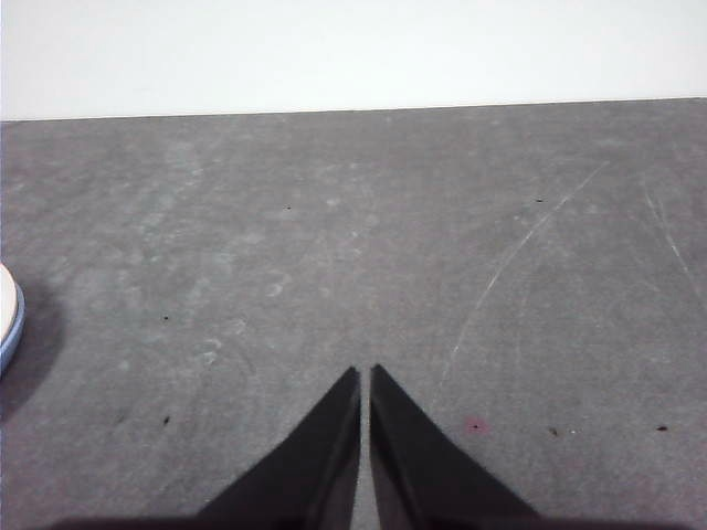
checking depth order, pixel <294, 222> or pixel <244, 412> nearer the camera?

pixel <244, 412>

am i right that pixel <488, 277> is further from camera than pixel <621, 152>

no

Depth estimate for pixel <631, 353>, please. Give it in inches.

~11.4 inches

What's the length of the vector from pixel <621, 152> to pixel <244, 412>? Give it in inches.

~18.9 inches

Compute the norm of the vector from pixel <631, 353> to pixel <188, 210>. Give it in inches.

~14.8 inches

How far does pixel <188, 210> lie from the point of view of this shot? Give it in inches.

~18.3 inches

